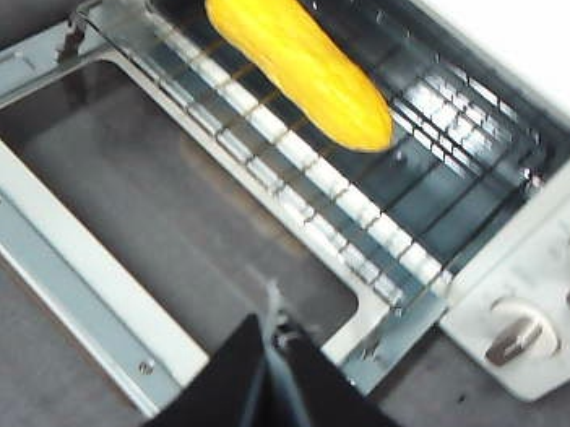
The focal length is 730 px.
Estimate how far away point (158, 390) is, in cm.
35.3
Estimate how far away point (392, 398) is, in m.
0.421
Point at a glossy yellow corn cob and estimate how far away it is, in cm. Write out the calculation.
Pixel: (260, 18)
Edge pixels: (276, 87), (326, 36)
Size in the image = √((326 - 276)² + (87 - 36)²) = 71 px
Physical size ≈ 3.9 cm
Depth = focal length × physical size / size in the image = 730 × 3.9 / 71 = 40.1 cm
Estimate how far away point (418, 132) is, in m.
0.475
